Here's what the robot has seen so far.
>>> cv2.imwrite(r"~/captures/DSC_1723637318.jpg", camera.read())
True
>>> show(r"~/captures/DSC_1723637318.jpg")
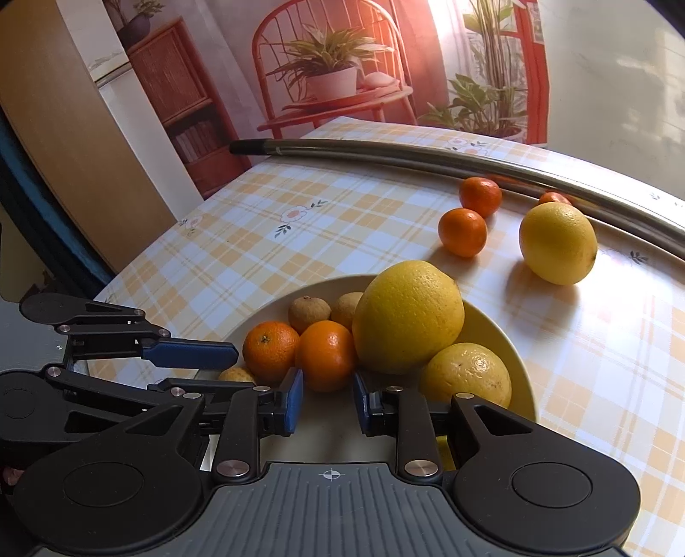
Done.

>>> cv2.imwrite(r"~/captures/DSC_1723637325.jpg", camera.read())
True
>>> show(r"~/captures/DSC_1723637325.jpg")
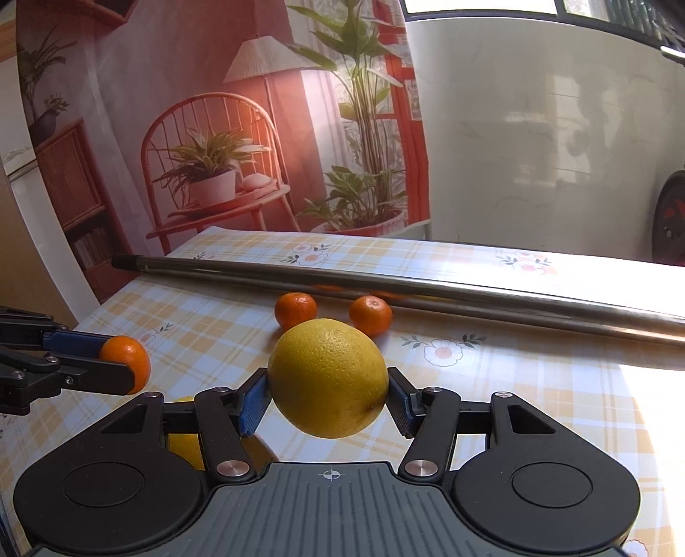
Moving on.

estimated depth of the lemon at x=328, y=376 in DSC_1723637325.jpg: 0.12 m.
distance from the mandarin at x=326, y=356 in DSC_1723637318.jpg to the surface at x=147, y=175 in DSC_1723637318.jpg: 1.15 m.
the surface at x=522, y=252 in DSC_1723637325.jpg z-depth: 0.33 m.
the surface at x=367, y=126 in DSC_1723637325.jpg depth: 0.89 m.
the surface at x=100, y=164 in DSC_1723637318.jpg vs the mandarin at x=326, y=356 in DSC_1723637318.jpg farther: The surface at x=100, y=164 in DSC_1723637318.jpg.
